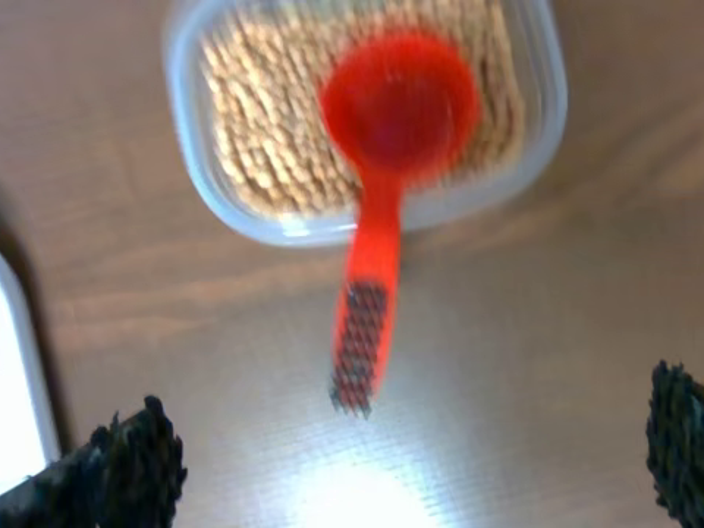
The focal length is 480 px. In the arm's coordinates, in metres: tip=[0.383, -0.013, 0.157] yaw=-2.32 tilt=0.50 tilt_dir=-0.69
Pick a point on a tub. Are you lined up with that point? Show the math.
Tub: pixel (547, 101)
Going straight down, the gripper lands at: (405, 346)
Offset right in the image: about 0.058 m
Offset up in the image: about 0.108 m
Image right, in the arm's axes = (cos(yaw), sin(yaw)) = (cos(-2.32), sin(-2.32)) = (-0.681, -0.732)
Image up, in the arm's axes = (-sin(yaw), cos(yaw)) = (0.732, -0.681)
Move = offset right * image right + offset up * image up = 0.058 * (-0.681, -0.732) + 0.108 * (0.732, -0.681) = (0.040, -0.116) m
Target = tip + move = (0.383, -0.013) + (0.040, -0.116) = (0.423, -0.129) m
Length of the move = sqrt(0.040^2 + (-0.116)^2) = 0.123 m
Lined up (within 0.02 m)? 0.123 >= 0.02, so no
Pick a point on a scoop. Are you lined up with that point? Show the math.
Scoop: pixel (387, 162)
Going straight down, the gripper lands at: (405, 346)
Offset right in the image: about -0.007 m
Offset up in the image: about 0.085 m
Image right, in the arm's axes = (cos(yaw), sin(yaw)) = (cos(-2.32), sin(-2.32)) = (-0.681, -0.732)
Image up, in the arm's axes = (-sin(yaw), cos(yaw)) = (0.732, -0.681)
Move = offset right * image right + offset up * image up = -0.007 * (-0.681, -0.732) + 0.085 * (0.732, -0.681) = (0.067, -0.053) m
Target = tip + move = (0.383, -0.013) + (0.067, -0.053) = (0.450, -0.066) m
Length of the move = sqrt(0.067^2 + (-0.053)^2) = 0.085 m
Lined up (within 0.02 m)? 0.085 >= 0.02, so no
